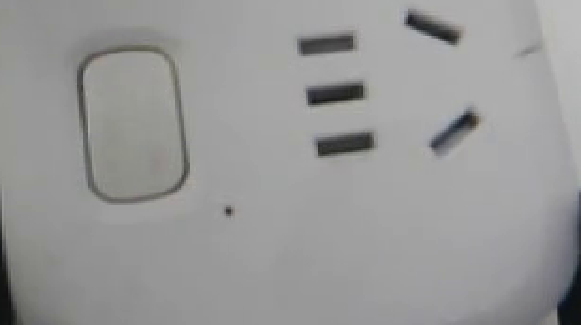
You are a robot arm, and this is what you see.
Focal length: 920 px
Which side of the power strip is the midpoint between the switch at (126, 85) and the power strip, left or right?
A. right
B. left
B
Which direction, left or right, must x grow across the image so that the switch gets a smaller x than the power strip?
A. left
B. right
B
